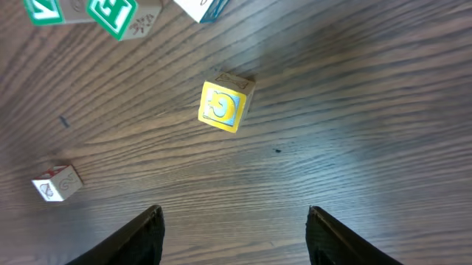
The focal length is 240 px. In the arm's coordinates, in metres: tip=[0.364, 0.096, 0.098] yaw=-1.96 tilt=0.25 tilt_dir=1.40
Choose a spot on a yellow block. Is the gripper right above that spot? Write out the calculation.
Yellow block: pixel (223, 107)
Spot straight below the gripper: (267, 115)
Gap right in the picture ~ -0.026 m
Gap up in the picture ~ 0.016 m
Picture right, in the arm's axes = (cos(yaw), sin(yaw)) = (cos(-1.96), sin(-1.96)) = (-0.379, -0.925)
Picture up, in the arm's axes = (-sin(yaw), cos(yaw)) = (0.925, -0.379)
Move = gap right * picture right + gap up * picture up = -0.026 * (-0.379, -0.925) + 0.016 * (0.925, -0.379) = (0.025, 0.018) m
Target = tip + move = (0.364, 0.096) + (0.025, 0.018) = (0.389, 0.114) m
Length of the move = sqrt(0.025**2 + 0.018**2) = 0.031 m
Lined up (within 0.02 m)? 0.031 >= 0.02, so no
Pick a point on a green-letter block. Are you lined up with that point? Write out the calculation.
Green-letter block: pixel (114, 15)
Spot straight below the gripper: (267, 115)
Gap right in the picture ~ -0.097 m
Gap up in the picture ~ 0.070 m
Picture right, in the arm's axes = (cos(yaw), sin(yaw)) = (cos(-1.96), sin(-1.96)) = (-0.379, -0.925)
Picture up, in the arm's axes = (-sin(yaw), cos(yaw)) = (0.925, -0.379)
Move = gap right * picture right + gap up * picture up = -0.097 * (-0.379, -0.925) + 0.070 * (0.925, -0.379) = (0.102, 0.063) m
Target = tip + move = (0.364, 0.096) + (0.102, 0.063) = (0.466, 0.159) m
Length of the move = sqrt(0.102**2 + 0.063**2) = 0.120 m
Lined up (within 0.02 m)? 0.120 >= 0.02, so no
